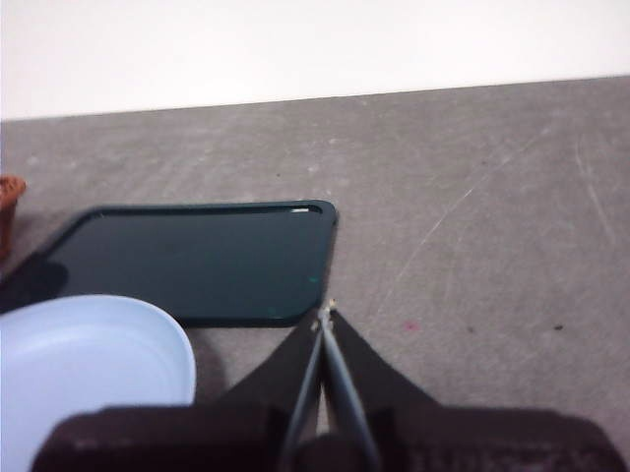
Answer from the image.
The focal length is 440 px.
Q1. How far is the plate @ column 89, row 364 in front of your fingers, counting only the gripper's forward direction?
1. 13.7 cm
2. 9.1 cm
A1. 1

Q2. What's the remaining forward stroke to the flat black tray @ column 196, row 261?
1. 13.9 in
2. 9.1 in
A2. 2

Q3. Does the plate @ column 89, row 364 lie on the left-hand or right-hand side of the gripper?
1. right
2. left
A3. 2

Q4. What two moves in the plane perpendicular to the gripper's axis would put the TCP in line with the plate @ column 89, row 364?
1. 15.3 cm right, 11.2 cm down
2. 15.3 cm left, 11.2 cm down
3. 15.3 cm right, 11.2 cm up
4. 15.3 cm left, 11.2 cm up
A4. 2

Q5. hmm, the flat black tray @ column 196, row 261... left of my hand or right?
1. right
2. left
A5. 2

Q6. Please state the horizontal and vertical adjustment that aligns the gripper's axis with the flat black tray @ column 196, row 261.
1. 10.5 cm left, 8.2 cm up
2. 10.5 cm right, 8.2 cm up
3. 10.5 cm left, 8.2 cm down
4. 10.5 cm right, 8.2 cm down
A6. 3

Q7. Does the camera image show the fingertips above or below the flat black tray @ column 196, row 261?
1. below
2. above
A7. 1

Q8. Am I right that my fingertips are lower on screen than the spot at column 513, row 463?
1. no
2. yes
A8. 1

